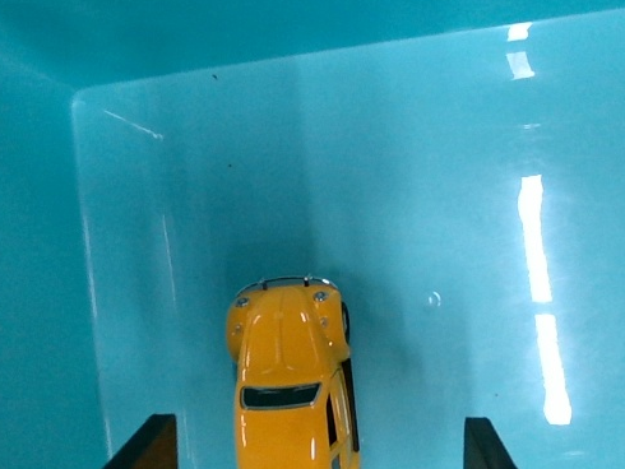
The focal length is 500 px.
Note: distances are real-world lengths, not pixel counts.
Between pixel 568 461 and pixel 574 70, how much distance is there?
15.5 centimetres

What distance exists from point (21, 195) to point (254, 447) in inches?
5.09

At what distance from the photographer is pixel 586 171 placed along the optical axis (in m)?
0.185

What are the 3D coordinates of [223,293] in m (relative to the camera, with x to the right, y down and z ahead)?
(-0.037, 0.025, 0.212)

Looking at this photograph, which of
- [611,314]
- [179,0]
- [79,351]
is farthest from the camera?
[79,351]

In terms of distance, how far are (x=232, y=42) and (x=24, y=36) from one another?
0.070m

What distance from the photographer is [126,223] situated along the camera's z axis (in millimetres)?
220

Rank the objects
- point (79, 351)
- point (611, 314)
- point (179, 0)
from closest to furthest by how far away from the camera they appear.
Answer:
point (179, 0)
point (611, 314)
point (79, 351)

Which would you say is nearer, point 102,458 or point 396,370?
point 396,370

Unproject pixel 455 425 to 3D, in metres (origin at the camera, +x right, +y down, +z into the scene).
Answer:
(0.058, 0.077, 0.195)

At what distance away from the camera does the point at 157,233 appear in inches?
8.56

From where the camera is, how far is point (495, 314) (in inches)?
7.55

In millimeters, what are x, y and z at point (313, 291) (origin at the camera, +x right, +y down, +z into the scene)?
(1, 21, 187)

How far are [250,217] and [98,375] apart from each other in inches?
3.83

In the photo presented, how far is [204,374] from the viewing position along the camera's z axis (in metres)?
0.214

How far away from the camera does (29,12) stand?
16.4 cm

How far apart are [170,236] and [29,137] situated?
6.5 centimetres

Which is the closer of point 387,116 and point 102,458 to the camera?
point 387,116

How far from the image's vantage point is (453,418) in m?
0.195

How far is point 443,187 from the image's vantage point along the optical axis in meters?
0.195

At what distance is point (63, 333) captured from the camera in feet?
0.682
